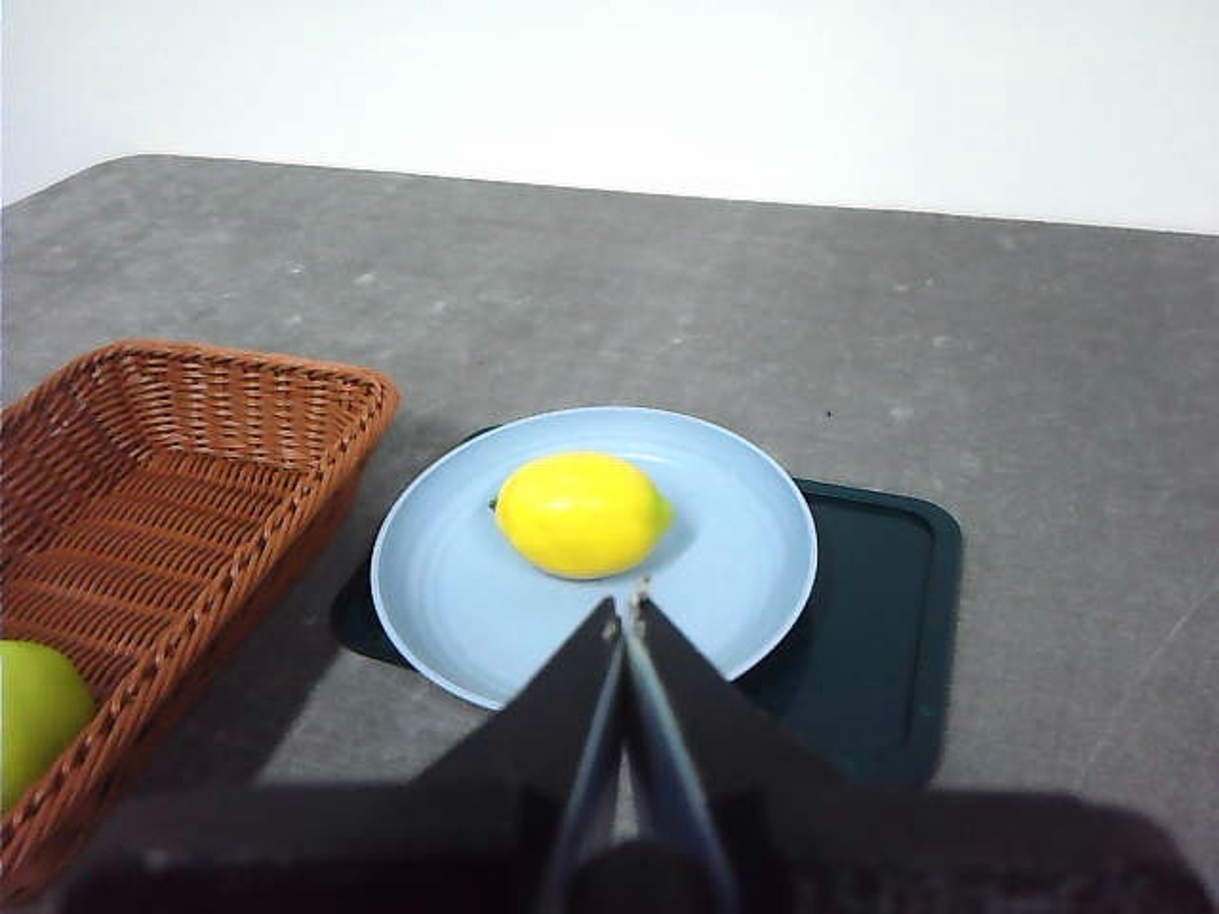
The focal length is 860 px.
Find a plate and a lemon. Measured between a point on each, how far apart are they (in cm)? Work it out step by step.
Plate: pixel (743, 553), depth: about 39.7 cm
Lemon: pixel (581, 516), depth: about 36.2 cm
Gap in the image plane: about 7.6 cm
Depth gap = 39.7 - 36.2 = 3.5 cm
Straight-line distance = sqrt(gap in the image plane^2 + depth gap^2) = sqrt(7.6^2 + 3.5^2) = 8.4 cm
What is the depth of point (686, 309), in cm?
59.8
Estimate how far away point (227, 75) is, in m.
0.823
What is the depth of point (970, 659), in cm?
35.9
